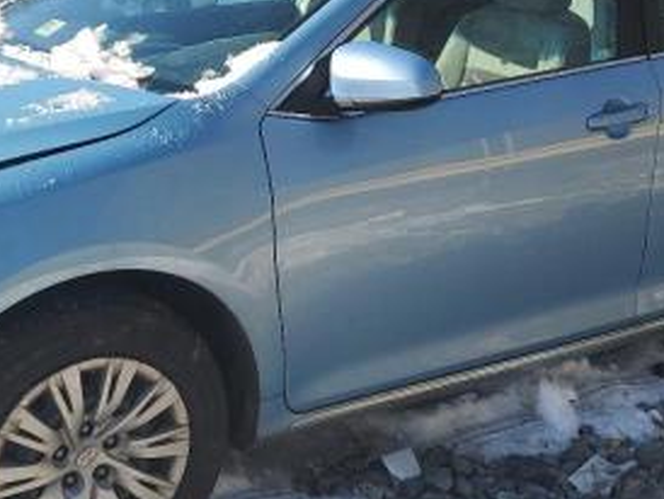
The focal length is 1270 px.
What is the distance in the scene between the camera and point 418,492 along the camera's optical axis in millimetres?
3602

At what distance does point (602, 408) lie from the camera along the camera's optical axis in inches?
163

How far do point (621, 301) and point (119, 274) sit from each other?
65.3 inches

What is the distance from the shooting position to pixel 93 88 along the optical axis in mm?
3249

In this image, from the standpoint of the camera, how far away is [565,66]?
145 inches

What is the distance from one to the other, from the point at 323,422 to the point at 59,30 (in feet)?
4.73

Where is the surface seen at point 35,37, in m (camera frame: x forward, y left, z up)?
(3.80, 0.90, 0.64)

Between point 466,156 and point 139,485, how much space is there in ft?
3.95

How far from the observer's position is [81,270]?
2835mm

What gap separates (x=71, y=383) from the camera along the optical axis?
287 centimetres

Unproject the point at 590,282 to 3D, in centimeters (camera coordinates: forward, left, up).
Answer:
(377, -76, -10)

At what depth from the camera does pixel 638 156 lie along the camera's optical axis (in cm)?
375

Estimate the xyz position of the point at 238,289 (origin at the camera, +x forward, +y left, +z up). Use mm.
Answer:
(3060, 225, -96)

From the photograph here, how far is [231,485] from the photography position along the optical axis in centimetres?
359

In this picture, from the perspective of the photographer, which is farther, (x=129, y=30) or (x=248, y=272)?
(x=129, y=30)

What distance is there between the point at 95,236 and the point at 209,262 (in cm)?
30

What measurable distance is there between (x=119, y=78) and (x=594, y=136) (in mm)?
1351

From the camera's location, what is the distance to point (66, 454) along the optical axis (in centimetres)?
292

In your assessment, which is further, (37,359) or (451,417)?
(451,417)

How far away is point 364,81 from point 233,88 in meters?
0.32
